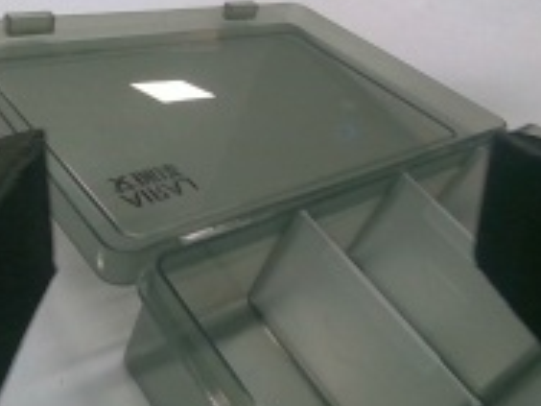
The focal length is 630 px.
Do you think the box wall at (197, 390) or point (1, 344) is closer to the camera?
point (1, 344)

Do you think point (82, 249) or point (355, 131) is closer to the camera?
point (82, 249)

Do you think point (430, 162) or point (217, 70) is closer to the camera?
point (430, 162)

Do you think point (493, 122) or point (499, 24) is closer to the camera?
point (493, 122)

distance from point (493, 122) to the box wall at (197, 390)? Give it in centimetres. Say it as you would aloud.
nineteen centimetres

How far is point (1, 344) located from point (355, 131)? Give it in centimetres. Say it as you would aloud.
twenty-three centimetres

